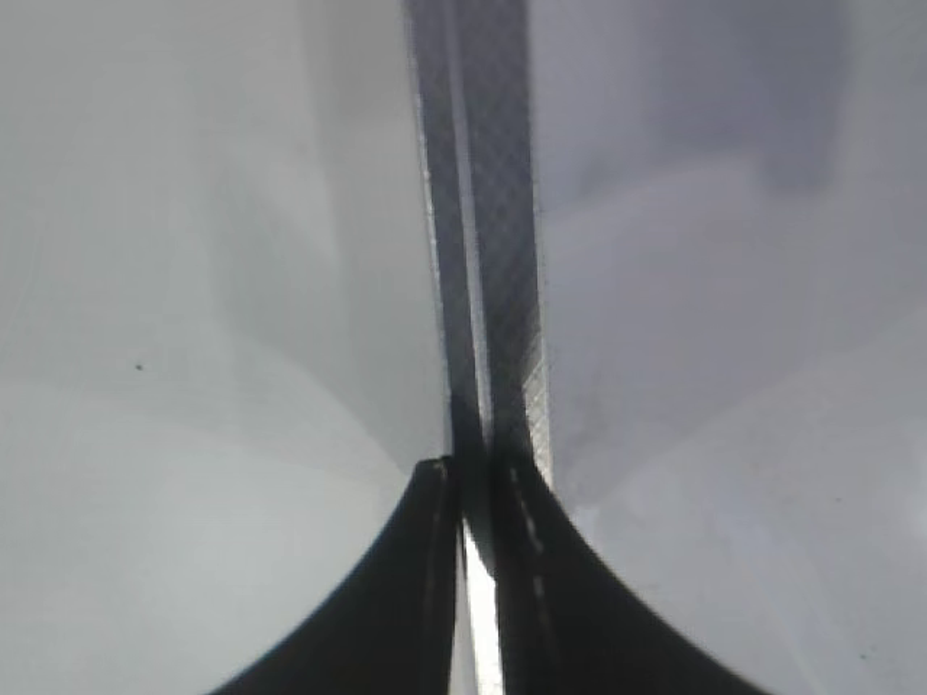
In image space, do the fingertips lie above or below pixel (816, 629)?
above

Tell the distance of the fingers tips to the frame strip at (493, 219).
~0.054 m

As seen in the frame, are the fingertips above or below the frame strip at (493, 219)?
below

